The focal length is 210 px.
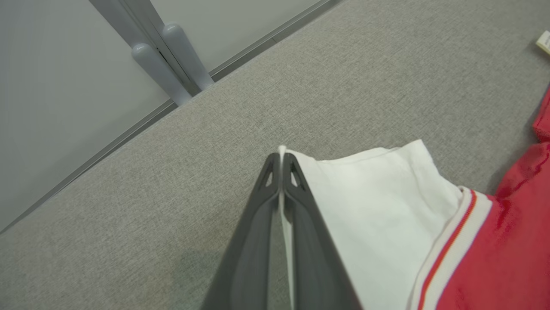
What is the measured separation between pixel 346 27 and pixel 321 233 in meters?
0.228

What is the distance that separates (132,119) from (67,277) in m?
0.426

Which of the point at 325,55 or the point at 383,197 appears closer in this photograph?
the point at 383,197

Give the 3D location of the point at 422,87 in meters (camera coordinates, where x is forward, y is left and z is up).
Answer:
(0.180, -0.130, 0.053)

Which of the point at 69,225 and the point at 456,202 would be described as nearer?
the point at 456,202

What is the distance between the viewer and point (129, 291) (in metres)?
0.136

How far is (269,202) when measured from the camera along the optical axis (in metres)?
0.076

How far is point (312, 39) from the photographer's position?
217 mm

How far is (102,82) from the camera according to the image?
38.5 centimetres

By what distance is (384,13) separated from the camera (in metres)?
0.225

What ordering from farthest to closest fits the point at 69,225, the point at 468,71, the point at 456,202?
the point at 468,71 > the point at 69,225 > the point at 456,202

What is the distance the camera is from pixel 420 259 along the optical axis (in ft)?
0.422

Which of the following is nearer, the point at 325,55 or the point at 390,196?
the point at 390,196

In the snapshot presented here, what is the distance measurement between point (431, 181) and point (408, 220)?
31mm

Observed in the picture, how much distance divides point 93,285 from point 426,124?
0.907ft

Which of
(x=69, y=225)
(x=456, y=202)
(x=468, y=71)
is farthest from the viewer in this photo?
(x=468, y=71)

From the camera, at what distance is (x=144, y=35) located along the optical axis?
37.2 centimetres

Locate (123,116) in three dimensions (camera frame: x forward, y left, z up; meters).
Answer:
(0.469, 0.344, 0.072)

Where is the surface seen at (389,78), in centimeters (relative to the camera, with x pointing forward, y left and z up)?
(18.5, -10.3, 6.2)

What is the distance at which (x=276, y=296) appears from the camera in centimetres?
12.8

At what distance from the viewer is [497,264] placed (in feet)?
0.386

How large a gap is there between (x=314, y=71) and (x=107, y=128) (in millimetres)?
496

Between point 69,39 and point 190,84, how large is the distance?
243 mm
